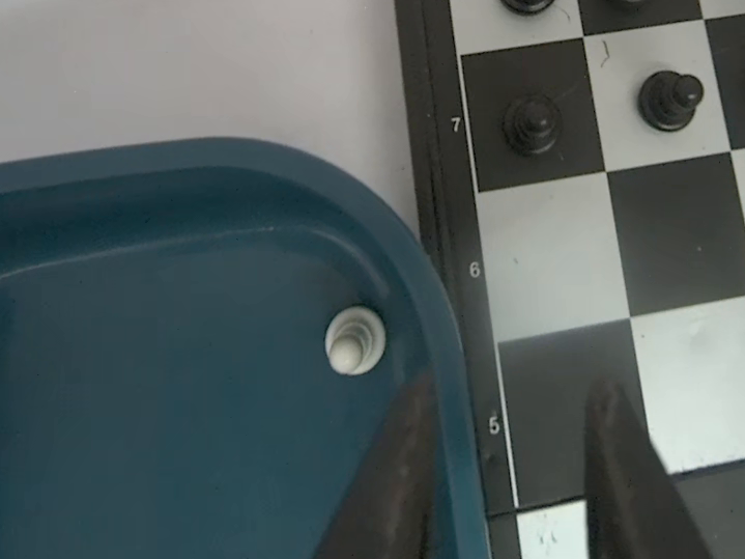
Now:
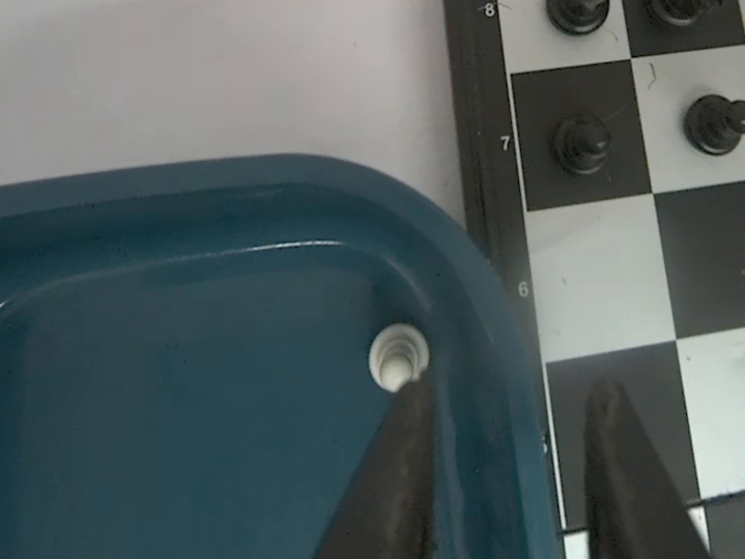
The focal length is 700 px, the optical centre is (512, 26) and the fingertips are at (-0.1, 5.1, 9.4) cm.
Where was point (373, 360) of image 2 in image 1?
[328, 344]
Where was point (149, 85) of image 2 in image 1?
[108, 76]
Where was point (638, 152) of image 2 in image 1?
[591, 131]
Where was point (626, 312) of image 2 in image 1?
[579, 291]
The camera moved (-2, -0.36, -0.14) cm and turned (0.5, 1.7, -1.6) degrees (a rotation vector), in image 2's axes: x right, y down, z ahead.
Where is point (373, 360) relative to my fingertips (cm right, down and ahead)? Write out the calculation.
In image 1: (328, 344)
Lens distortion: small
Corrected for the turn = (328, 344) rotated by (-0.5, -1.7, 1.6) degrees = (296, 349)
Disparity in x = 296 − 373 = -77 px
Pixels from centre = 296 − 512 = -216 px
Depth = (focal length × move right − pixels from centre × move ahead) / disparity = (700 × (-2) − (-216) × (-0.14)) / (-77) = (-1400 − 30.24) / (-77) = -1430.24 / (-77) = 18.6 cm
Right of the camera ≈ -3.7 cm
Down from the camera ≈ 8.3 cm
Offset = (right, down, depth) − fingertips = (-3.7, 8.3, 18.6) − (-0.1, 5.1, 9.4) = (-3.6, 3.2, 9.2) cm
Between the fingers? no
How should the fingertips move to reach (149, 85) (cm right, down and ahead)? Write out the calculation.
In image 1: (108, 76)
Lens distortion: small
Corrected for the turn = (108, 76) rotated by (-0.5, -1.7, 1.6) degrees = (78, 71)
Disparity in x = 78 − 149 = -71 px
Pixels from centre = 78 − 512 = -434 px
Depth = (focal length × move right − pixels from centre × move ahead) / disparity = (700 × (-2) − (-434) × (-0.14)) / (-71) = (-1400 − 60.76) / (-71) = -1460.76 / (-71) = 20.6 cm
Right of the camera = (x − centre x) × depth / focal length = (149 − 512) × 20.6 / 700 = -10.7 cm
Down from the camera = (y − centre y) × depth / focal length = (85 − 26) × 20.6 / 700 = 1.7 cm
Offset = (right, down, depth) − fingertips = (-10.7, 1.7, 20.6) − (-0.1, 5.1, 9.4) = (-10.6, -3.4, 11.2) cm
Between the fingers? no
